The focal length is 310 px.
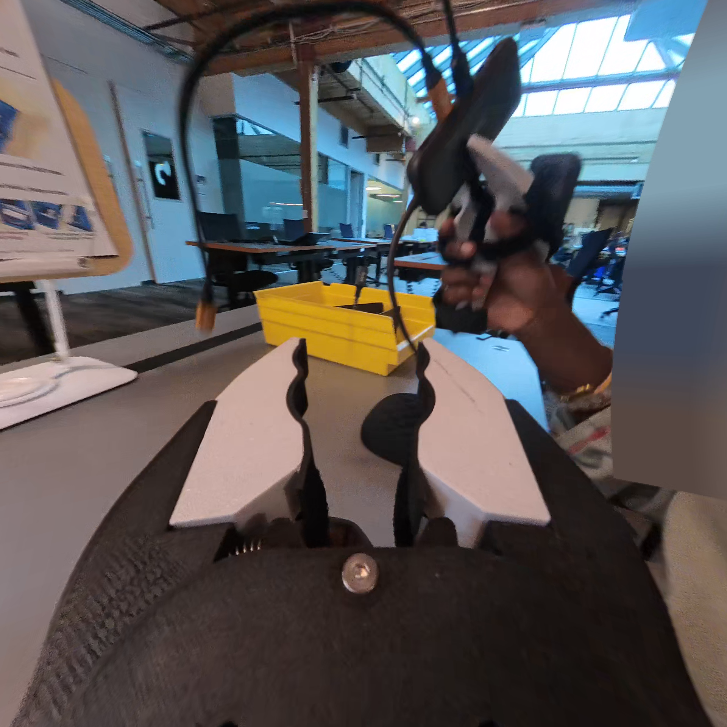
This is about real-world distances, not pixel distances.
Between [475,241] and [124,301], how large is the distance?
14.712 feet

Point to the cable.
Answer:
(189, 165)

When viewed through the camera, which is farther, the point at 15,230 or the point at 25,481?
the point at 15,230

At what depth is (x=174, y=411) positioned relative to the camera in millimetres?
375

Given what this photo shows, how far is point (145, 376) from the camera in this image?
452 millimetres

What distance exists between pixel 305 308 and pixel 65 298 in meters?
4.67

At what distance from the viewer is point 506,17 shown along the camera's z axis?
3.07 meters

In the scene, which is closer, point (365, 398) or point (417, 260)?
point (365, 398)

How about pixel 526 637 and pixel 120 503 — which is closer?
pixel 526 637

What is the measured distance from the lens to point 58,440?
0.31 m

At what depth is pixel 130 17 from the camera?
11.747ft

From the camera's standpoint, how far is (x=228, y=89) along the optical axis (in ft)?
14.74

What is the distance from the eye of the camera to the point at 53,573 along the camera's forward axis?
197 millimetres

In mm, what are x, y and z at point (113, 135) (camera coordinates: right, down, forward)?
(-3108, -2840, 3797)

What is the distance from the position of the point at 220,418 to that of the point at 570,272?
237.8 centimetres

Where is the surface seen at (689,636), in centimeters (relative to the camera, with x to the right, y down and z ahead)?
(16.1, 13.5, 15.1)

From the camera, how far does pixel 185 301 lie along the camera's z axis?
3.74 meters

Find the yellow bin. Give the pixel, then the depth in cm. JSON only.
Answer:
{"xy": [334, 334], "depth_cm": 50.9}

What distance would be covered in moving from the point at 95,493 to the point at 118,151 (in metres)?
5.41
